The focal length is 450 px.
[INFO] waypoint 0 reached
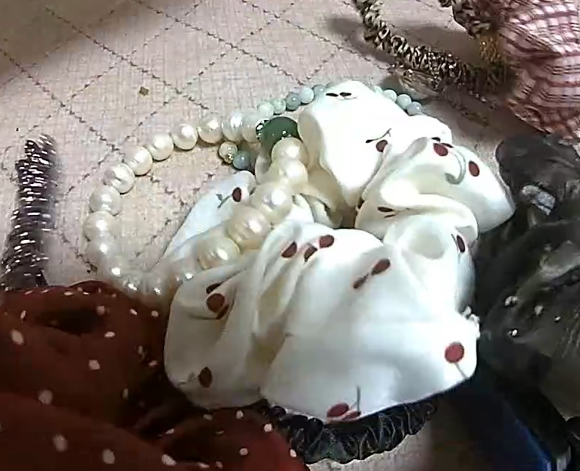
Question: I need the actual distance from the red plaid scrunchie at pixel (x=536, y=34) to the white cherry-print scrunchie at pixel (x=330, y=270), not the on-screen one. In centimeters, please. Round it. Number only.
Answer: 12

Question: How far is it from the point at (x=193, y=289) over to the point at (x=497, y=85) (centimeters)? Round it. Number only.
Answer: 15

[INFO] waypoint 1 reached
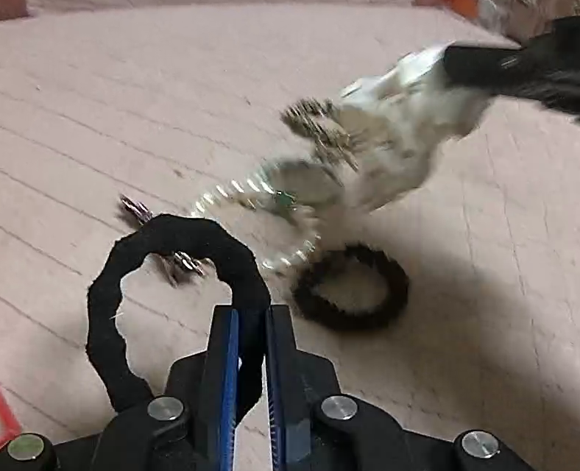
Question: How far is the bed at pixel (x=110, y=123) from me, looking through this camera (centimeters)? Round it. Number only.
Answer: 29

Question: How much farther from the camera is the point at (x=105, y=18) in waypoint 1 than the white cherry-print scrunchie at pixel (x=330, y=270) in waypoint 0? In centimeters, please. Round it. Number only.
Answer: 37

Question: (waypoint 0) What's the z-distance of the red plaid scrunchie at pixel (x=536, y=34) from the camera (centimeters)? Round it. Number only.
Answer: 13

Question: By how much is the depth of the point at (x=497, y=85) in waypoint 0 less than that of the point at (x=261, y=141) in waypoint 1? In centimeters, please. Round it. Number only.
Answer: 14

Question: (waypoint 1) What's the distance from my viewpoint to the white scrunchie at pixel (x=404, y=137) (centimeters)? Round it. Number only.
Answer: 19

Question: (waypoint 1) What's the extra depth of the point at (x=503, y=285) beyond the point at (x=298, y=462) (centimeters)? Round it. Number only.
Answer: 18

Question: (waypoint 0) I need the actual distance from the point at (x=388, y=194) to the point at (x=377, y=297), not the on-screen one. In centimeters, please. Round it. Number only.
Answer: 3

